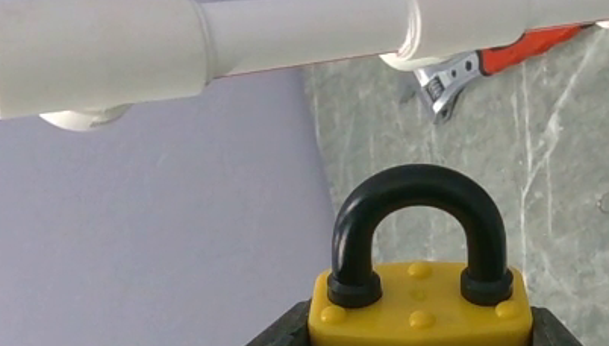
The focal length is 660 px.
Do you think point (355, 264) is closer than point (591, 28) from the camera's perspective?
Yes

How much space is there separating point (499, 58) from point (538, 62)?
1.16 inches

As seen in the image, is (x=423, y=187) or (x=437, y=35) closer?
(x=423, y=187)

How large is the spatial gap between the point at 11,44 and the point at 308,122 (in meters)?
0.640

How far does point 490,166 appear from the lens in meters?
0.518

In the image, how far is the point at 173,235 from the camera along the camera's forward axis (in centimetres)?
76.2

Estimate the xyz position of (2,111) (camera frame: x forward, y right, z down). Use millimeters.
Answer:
(212, -84, -17)

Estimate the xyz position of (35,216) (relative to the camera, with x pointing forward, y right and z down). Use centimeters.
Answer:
(72.3, -26.0, 4.6)

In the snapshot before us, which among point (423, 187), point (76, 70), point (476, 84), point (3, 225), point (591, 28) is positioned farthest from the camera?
point (3, 225)

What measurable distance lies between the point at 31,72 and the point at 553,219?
365mm

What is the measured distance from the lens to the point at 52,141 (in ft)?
2.426

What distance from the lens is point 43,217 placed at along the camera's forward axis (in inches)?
28.51

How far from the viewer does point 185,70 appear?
0.228m

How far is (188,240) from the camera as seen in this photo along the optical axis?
767 mm

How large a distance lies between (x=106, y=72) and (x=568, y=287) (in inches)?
14.37

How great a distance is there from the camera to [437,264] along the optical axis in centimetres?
13.8

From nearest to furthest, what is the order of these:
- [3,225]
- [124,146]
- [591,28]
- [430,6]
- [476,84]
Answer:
[430,6] < [591,28] < [476,84] < [3,225] < [124,146]

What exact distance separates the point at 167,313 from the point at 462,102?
1.323ft

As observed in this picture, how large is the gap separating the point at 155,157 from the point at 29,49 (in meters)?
0.569

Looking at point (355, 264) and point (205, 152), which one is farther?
point (205, 152)

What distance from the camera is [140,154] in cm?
76.6

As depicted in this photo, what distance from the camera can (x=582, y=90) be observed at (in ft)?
1.368

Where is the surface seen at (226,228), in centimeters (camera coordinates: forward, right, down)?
(78.3, -8.4, 6.4)
